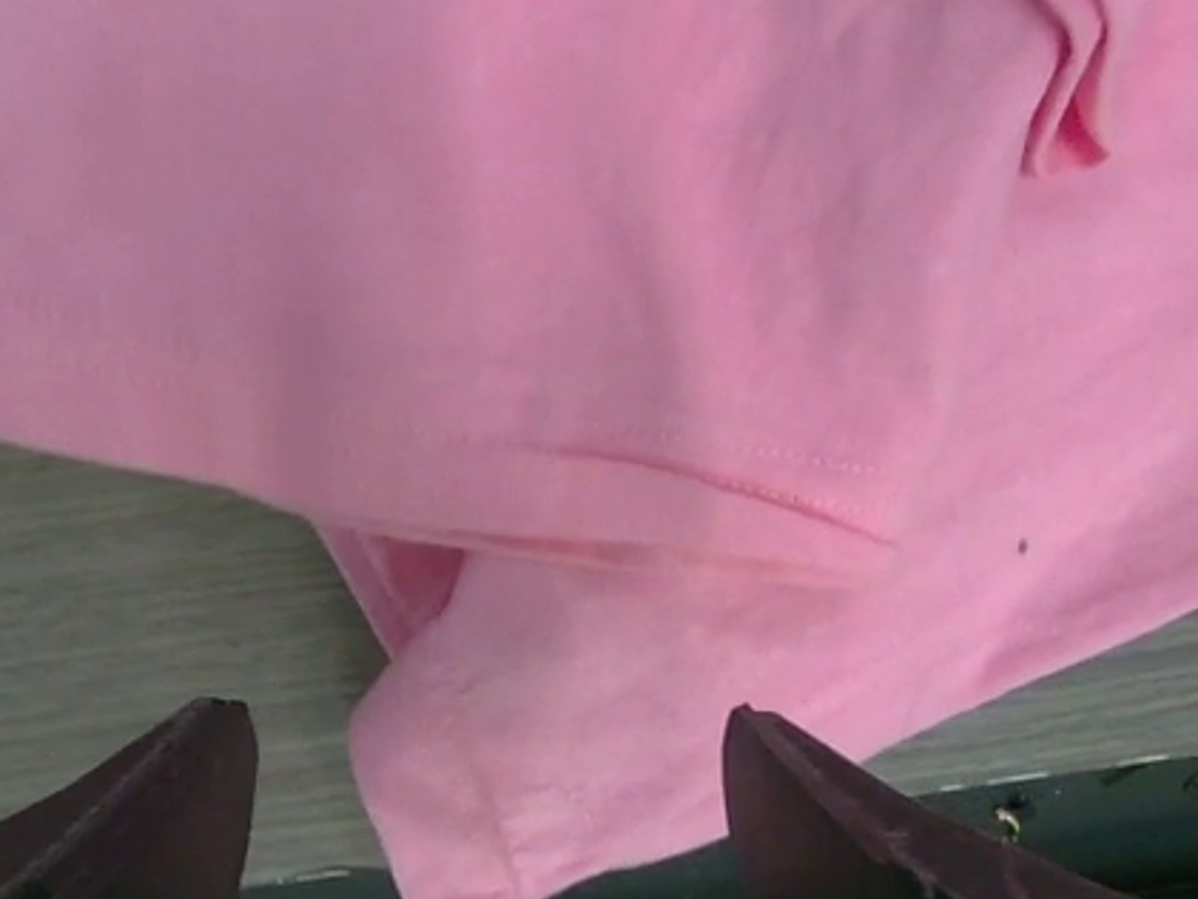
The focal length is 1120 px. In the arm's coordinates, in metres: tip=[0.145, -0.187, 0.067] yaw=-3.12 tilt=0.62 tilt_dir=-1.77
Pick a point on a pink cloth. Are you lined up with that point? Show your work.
Pink cloth: at (829, 320)
Spot straight below the gripper: (453, 653)
Error right in the picture ≈ 0.057 m
Error up in the picture ≈ 0.055 m
Picture right, in the arm's axes = (cos(yaw), sin(yaw)) = (cos(-3.12), sin(-3.12)) = (-1.000, -0.022)
Picture up, in the arm's axes = (-sin(yaw), cos(yaw)) = (0.022, -1.000)
Move = error right × picture right + error up × picture up = 0.057 × (-1.000, -0.022) + 0.055 × (0.022, -1.000) = (-0.056, -0.056) m
Target = tip + move = (0.145, -0.187) + (-0.056, -0.056) = (0.089, -0.243) m
Length of the move = √((-0.056)² + (-0.056)²) = 0.079 m
Lined up (within 0.02 m)? 0.079 ≥ 0.02, so no
